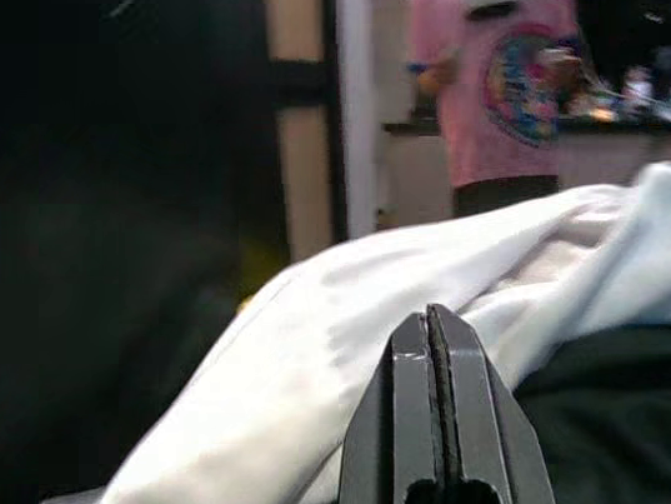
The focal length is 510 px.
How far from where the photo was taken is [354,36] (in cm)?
104.3

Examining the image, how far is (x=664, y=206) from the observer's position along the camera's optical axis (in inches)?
7.33

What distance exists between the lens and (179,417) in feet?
0.67

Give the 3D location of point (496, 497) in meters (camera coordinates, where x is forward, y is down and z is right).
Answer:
(0.062, 0.031, 0.020)

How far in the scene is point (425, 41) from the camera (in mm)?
1219

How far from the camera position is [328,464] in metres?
0.18

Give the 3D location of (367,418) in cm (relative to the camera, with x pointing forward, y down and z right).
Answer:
(7.8, 2.6, 0.5)

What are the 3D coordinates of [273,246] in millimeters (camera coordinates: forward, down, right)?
(446, -4, -55)

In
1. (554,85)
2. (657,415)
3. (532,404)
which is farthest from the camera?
(554,85)

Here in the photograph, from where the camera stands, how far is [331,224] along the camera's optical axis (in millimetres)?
1062

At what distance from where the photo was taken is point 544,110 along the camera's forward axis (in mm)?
1195

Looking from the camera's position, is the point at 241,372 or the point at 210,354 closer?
the point at 241,372

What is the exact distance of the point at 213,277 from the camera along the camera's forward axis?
0.36 meters

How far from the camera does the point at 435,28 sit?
120.8 centimetres

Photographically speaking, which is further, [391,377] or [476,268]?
[476,268]

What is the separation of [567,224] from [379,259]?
9.4 cm

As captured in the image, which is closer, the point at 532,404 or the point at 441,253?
the point at 532,404

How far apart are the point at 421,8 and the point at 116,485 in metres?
1.28

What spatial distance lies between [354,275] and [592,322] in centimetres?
11.3

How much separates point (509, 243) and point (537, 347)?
3.06 inches

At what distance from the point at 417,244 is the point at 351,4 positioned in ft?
2.98

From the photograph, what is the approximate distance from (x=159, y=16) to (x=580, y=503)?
30.2 cm

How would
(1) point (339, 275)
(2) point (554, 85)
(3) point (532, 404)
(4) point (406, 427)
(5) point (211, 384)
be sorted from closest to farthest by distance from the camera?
(4) point (406, 427), (3) point (532, 404), (5) point (211, 384), (1) point (339, 275), (2) point (554, 85)
